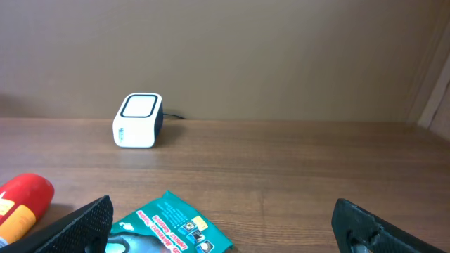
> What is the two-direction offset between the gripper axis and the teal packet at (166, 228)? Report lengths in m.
The sideways and vertical offset from the gripper's axis to the teal packet at (166, 228) is 0.071 meters left and 0.162 meters down.
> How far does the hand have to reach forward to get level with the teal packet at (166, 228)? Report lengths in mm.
In the pointing direction, the distance still to close between the jaws and the teal packet at (166, 228) is 132 millimeters.
